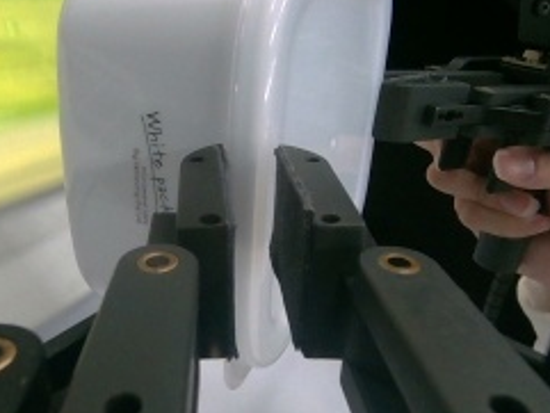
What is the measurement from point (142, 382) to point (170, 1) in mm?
113

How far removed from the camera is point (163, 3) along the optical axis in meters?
0.136

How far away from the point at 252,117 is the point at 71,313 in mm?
343

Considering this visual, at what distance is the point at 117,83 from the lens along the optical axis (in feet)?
0.493

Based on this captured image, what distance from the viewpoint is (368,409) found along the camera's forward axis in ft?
0.257

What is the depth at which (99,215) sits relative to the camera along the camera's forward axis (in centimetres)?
16.6

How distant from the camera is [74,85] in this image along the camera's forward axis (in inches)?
6.11

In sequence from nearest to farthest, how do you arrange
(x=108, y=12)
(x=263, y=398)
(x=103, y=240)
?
(x=108, y=12)
(x=103, y=240)
(x=263, y=398)

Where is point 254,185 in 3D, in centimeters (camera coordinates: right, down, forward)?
(-0.5, -0.5, 11.9)

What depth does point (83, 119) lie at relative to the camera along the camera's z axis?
0.517 feet

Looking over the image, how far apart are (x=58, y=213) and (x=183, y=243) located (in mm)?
417

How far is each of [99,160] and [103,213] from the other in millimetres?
18

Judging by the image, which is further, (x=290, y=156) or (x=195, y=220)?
(x=290, y=156)

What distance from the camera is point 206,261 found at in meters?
0.084

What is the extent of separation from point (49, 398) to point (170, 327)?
0.017m

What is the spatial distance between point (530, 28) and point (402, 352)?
25.1 centimetres

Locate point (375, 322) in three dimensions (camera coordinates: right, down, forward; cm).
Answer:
(1.4, 1.6, 7.2)

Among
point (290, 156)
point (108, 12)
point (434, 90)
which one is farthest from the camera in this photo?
point (434, 90)

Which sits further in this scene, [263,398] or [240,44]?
[263,398]

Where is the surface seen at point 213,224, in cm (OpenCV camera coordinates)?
(-1.1, 0.3, 8.3)

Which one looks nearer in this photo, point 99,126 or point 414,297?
point 414,297

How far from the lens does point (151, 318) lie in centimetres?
6.3

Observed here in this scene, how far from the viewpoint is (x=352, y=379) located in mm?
84
